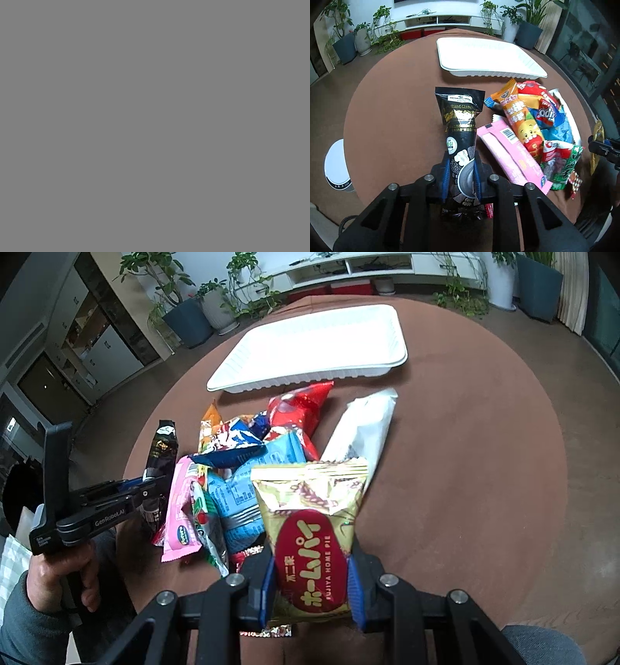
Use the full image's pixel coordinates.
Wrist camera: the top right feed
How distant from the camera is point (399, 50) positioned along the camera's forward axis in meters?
0.30

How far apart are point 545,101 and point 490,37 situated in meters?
0.43

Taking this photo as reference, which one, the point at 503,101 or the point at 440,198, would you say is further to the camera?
the point at 503,101

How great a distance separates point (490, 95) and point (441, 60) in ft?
0.38

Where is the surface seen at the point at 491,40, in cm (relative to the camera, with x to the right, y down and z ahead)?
(9.7, -27.2, 31.4)

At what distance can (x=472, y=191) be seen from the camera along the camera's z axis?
0.09 meters

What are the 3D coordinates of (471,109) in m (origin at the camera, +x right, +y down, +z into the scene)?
(0.010, -0.014, 0.116)

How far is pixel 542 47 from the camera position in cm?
165.8

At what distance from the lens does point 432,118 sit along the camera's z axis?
18.1 cm

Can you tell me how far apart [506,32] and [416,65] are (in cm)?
205.7

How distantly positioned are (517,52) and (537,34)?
6.789ft

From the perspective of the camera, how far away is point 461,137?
0.10 meters

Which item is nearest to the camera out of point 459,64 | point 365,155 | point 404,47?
point 365,155

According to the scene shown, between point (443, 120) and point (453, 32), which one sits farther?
point (453, 32)

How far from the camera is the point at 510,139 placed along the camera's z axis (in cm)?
13.0

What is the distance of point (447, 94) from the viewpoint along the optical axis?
119mm

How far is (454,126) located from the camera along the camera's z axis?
4.28 inches
